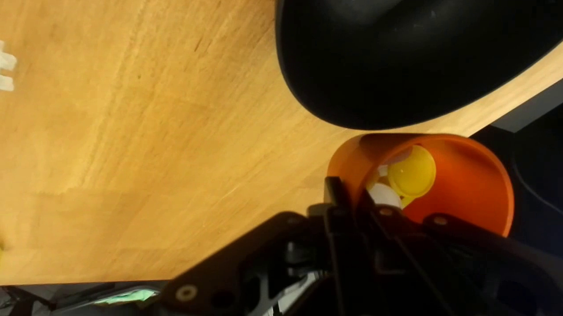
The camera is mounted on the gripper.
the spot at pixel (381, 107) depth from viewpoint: 9 inches
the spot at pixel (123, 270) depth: 21 inches
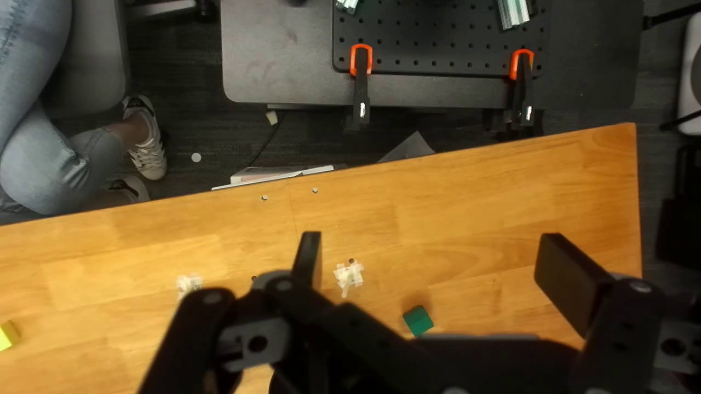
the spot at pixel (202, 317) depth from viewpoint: 4 inches
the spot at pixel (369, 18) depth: 21 inches
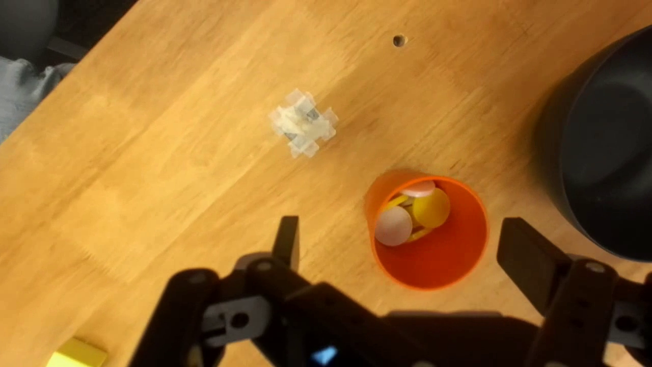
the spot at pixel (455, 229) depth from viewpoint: 11 inches
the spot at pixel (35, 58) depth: 23 inches
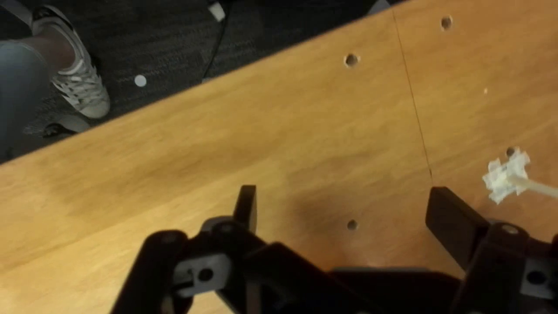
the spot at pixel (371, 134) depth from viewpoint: 10 inches
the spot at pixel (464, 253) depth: 5 inches
